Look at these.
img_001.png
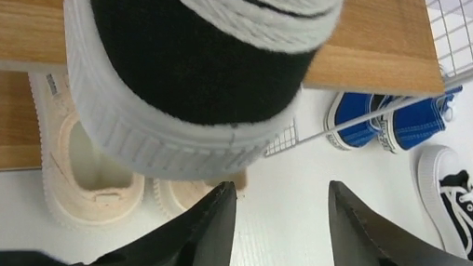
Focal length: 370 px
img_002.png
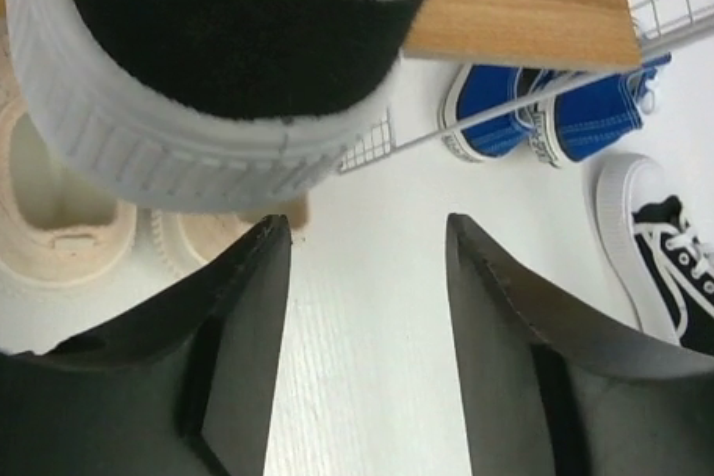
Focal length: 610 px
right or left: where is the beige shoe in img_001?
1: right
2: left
2
